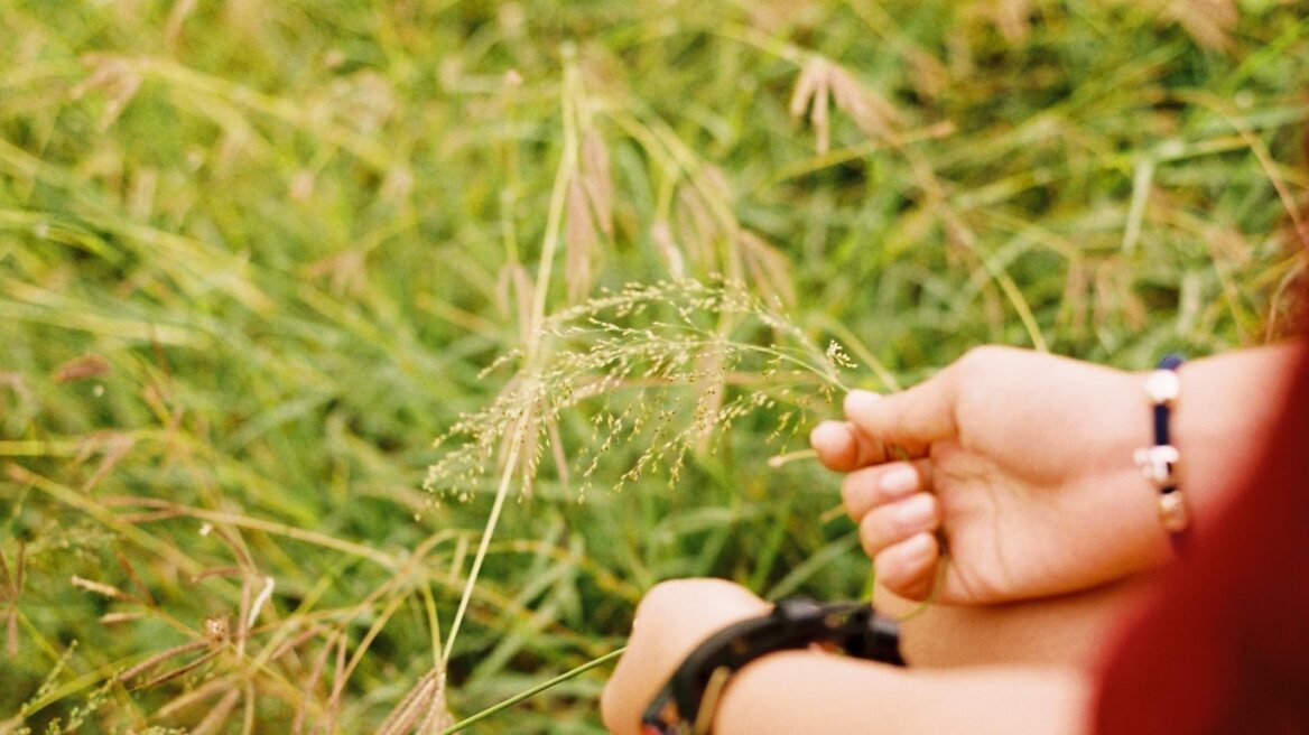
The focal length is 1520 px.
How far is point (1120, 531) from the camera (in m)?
0.457
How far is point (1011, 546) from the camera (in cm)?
47.5
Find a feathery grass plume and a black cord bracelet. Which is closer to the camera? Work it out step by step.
Feathery grass plume: pixel (641, 382), depth ≈ 52.9 cm
Black cord bracelet: pixel (1166, 452), depth ≈ 44.4 cm
Compare the depths: 44.4 < 52.9
Closer: black cord bracelet
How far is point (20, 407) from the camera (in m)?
0.655
